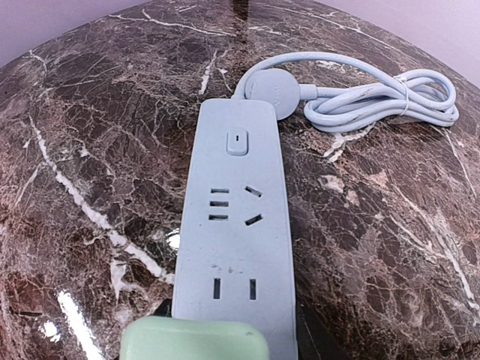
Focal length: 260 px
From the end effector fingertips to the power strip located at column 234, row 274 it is 19 mm.
